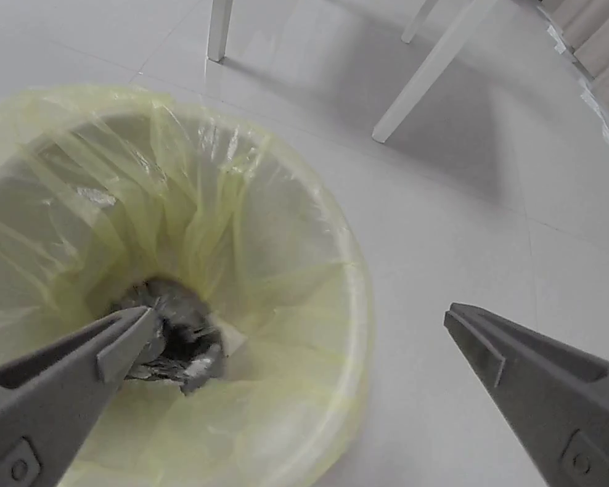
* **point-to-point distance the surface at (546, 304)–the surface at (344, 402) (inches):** 23
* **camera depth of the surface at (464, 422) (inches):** 17
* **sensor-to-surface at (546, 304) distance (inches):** 21
